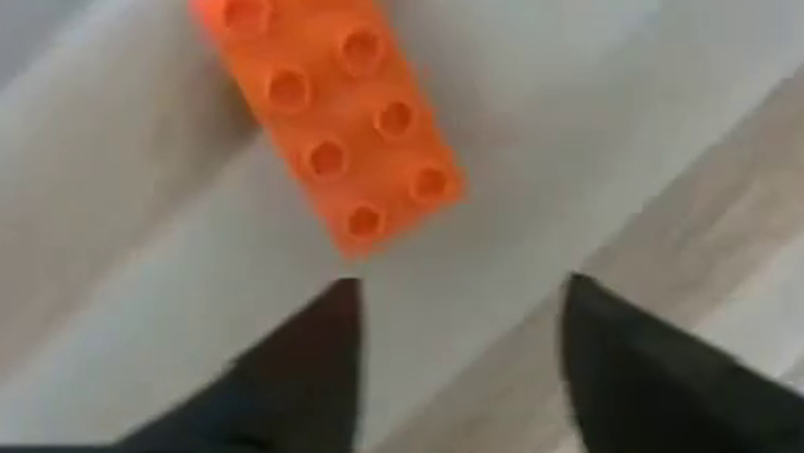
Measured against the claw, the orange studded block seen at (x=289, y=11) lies left.
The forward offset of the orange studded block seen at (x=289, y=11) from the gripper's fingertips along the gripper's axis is 3.7 cm.
